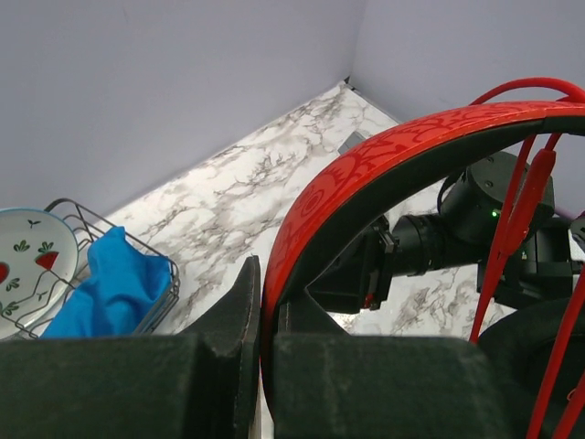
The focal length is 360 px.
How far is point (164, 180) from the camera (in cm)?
72.7
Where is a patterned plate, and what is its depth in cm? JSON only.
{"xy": [39, 253], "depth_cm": 52.9}
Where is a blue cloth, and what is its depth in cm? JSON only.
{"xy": [112, 301], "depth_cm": 46.8}
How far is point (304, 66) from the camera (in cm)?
80.0
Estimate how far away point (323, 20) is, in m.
0.742
